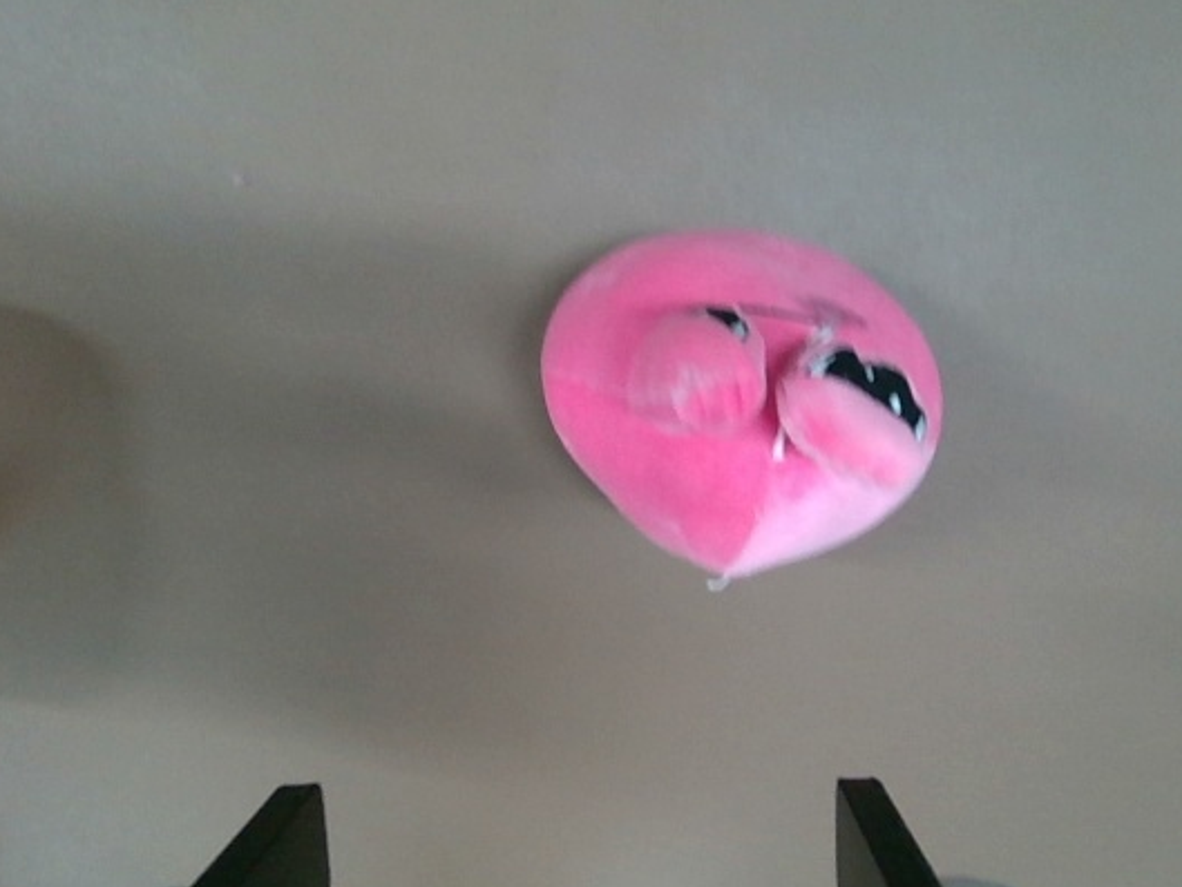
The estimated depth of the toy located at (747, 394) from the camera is 29.1cm.
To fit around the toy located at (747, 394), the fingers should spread 15.1cm.
